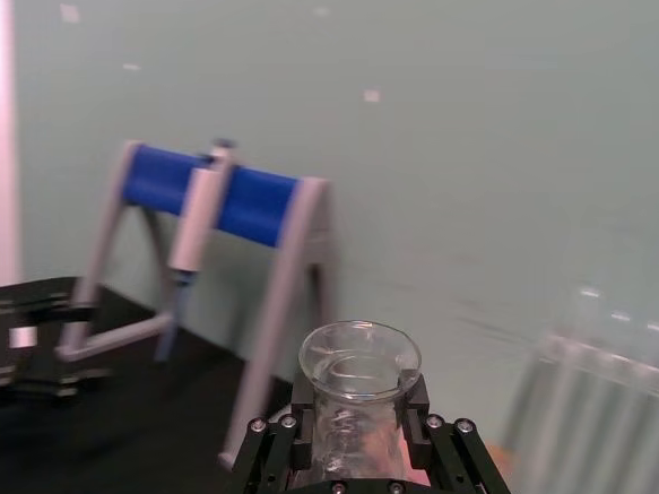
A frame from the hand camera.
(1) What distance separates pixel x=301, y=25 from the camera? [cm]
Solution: 50.2 cm or so.
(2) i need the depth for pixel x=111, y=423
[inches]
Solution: Estimated at 17.8 in.
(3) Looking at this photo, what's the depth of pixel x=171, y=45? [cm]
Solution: About 62.7 cm.
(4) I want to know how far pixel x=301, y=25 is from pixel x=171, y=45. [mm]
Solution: Somewhere around 231 mm.
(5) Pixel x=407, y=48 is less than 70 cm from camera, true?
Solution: yep
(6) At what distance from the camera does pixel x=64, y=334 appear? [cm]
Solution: Looks like 61.0 cm.
